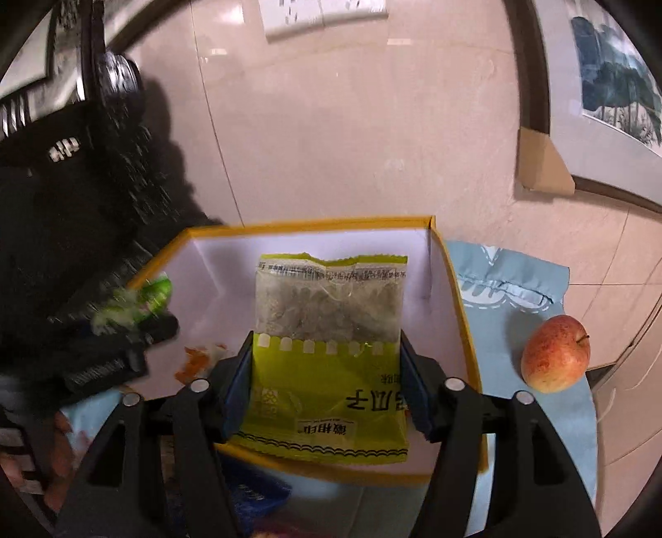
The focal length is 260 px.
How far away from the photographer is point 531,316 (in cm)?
25.0

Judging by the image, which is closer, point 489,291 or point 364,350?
point 364,350

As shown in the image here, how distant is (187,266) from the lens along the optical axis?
0.32 meters

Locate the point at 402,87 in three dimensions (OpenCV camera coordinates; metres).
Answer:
(0.097, -0.240, 0.260)

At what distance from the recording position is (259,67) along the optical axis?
0.897 feet

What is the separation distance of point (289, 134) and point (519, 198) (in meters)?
0.37

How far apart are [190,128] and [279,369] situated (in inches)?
17.71

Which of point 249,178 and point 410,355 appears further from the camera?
point 249,178

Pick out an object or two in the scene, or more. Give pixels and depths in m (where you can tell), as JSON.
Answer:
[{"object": "light blue cloth", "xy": [513, 286], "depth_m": 0.285}, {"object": "red apple", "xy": [555, 354]}, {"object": "clear window", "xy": [329, 298]}]

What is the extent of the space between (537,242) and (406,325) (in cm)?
30.2

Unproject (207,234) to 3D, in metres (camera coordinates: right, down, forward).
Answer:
(-0.163, -0.049, 0.315)

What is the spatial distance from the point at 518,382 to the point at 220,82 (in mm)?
565

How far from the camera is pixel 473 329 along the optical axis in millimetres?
263

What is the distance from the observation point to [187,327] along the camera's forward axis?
31.2 cm

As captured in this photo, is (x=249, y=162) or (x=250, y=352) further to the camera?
(x=249, y=162)

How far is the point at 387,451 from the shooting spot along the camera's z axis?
0.08 m

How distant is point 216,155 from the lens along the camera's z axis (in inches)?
14.97

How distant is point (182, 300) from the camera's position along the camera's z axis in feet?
1.01
